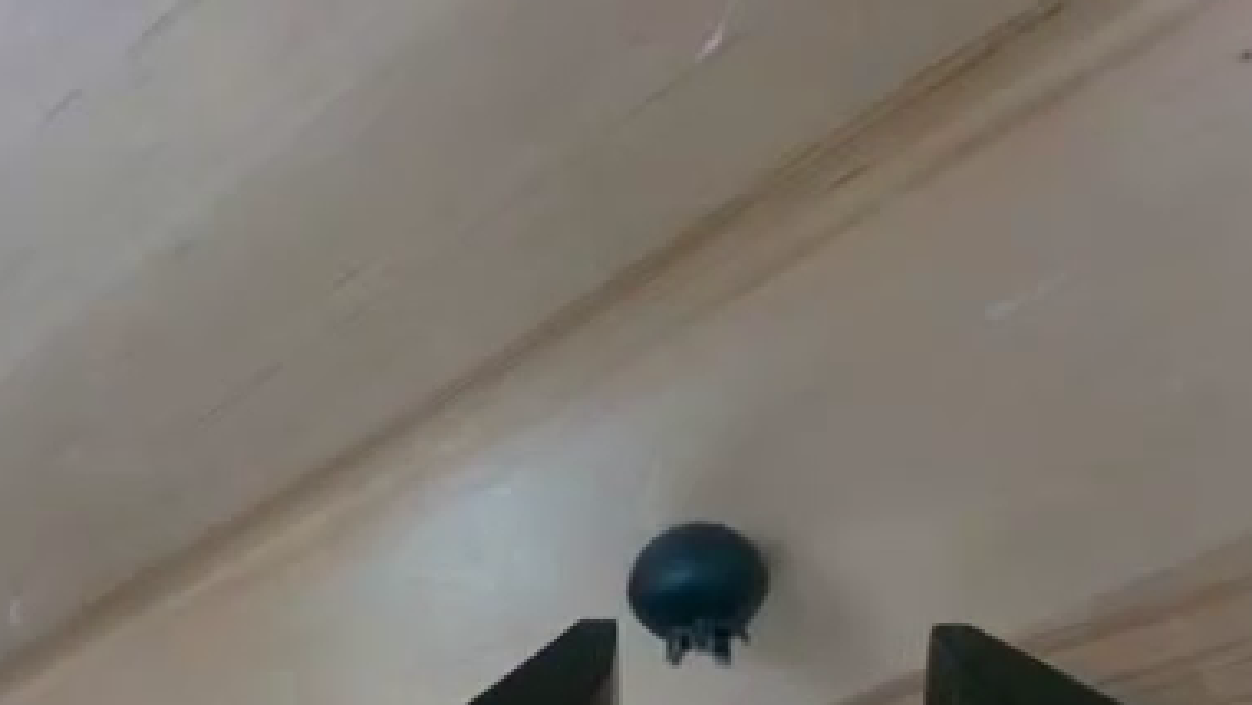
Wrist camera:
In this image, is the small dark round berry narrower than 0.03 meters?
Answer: Yes
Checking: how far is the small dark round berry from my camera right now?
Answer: Approximately 0.122 meters
